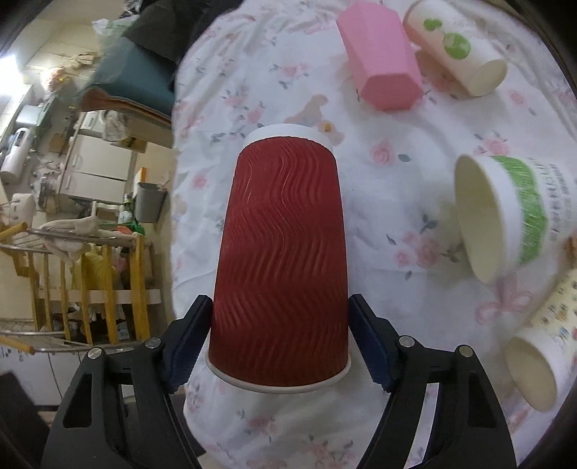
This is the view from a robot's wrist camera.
flowered bed position in the image: [252, 90]
3D distance between the spot at pixel [249, 394] and the spot at pixel [400, 100]: 12 inches
depth reading for the spot at pixel [190, 351]: 3 inches
camera-to-red ripple-walled paper cup at [285, 260] distance: 3 inches
